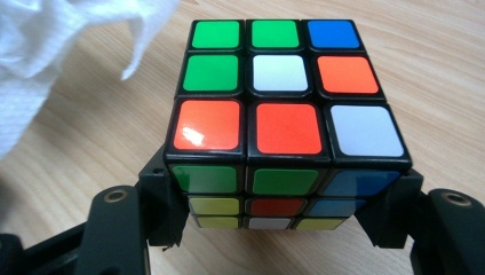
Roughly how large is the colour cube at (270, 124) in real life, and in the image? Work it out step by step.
Physical size ≈ 4.8 cm
Edges: (171, 124), (396, 124)
Size in the image = 396 - 171 = 225 px
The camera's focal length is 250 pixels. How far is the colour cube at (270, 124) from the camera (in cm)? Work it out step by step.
Depth = focal length × physical size / size in the image = 250 × 4.8 / 225 = 5.3 cm
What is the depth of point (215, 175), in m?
0.05
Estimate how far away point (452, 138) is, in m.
0.15
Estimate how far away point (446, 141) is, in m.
0.15
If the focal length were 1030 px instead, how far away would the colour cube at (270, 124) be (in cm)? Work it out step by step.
Depth = focal length × physical size / size in the image = 1030 × 4.8 / 225 = 22.0 cm
